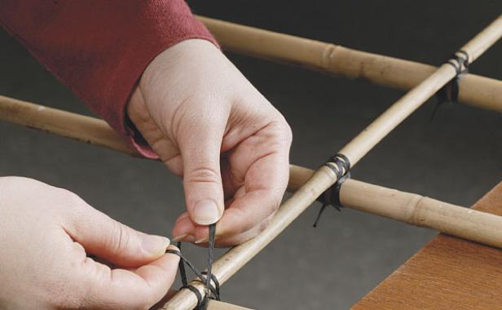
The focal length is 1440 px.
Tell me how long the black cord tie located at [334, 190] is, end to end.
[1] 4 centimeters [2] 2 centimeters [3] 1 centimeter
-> 1
